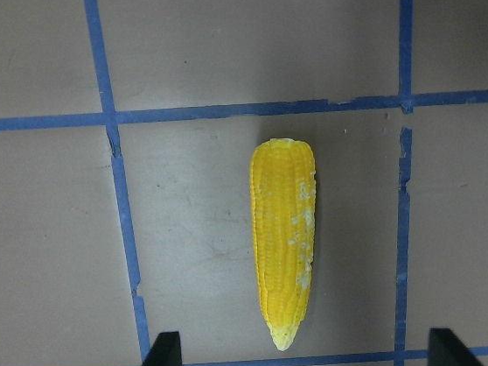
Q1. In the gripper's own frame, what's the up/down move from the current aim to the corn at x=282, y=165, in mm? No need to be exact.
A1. Up: 64 mm

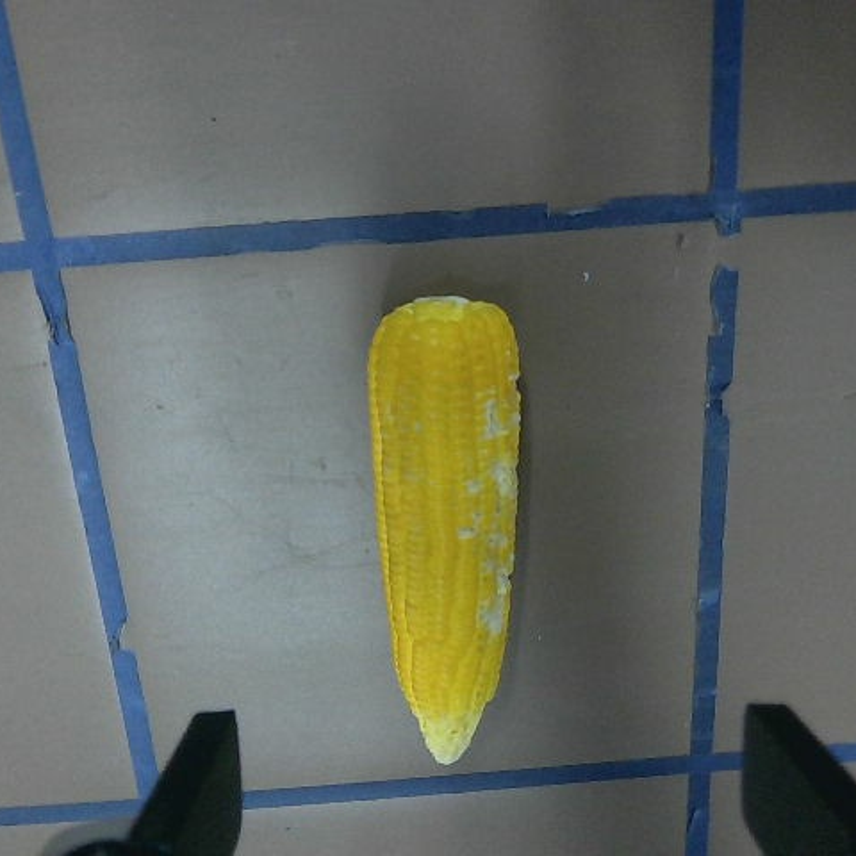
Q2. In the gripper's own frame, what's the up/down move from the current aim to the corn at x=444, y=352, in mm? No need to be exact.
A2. Up: 71 mm

